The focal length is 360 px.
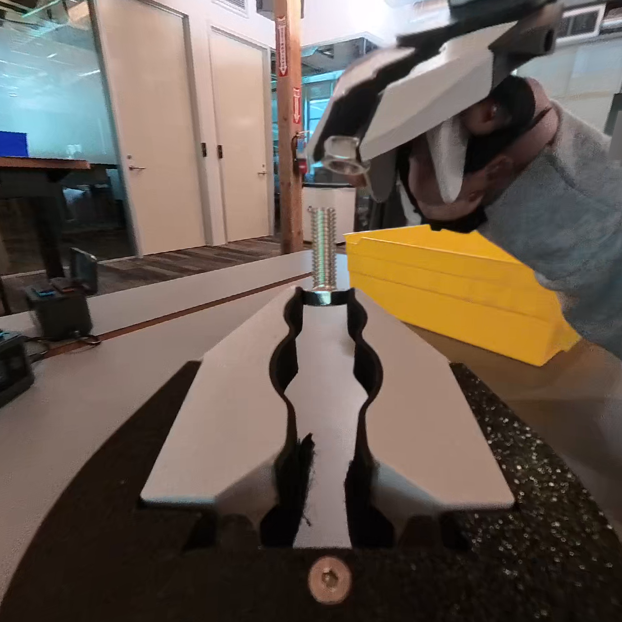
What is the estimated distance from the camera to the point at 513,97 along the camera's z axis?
0.522 feet

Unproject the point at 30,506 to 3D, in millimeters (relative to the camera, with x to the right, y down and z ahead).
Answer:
(-156, 110, 204)

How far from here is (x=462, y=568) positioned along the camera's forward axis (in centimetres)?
4.8

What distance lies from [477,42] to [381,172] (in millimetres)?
63

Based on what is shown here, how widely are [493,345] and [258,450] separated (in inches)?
14.82

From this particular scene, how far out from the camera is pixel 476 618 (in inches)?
1.71

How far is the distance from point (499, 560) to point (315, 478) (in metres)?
0.183

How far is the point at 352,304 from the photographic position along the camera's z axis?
123mm

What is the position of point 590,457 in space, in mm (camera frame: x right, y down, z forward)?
(191, 101, 235)

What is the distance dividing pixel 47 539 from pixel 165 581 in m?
0.024

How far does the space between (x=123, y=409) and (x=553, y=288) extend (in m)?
0.343

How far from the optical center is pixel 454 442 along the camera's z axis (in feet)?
0.235

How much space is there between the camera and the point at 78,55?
338.4 cm

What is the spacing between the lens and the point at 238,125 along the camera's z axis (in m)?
4.762

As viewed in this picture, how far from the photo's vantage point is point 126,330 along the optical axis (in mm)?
447

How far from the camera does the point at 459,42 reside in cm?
15.3

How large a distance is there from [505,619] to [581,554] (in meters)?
0.020

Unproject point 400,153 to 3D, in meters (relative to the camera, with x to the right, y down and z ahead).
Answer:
(0.053, -0.092, 0.216)
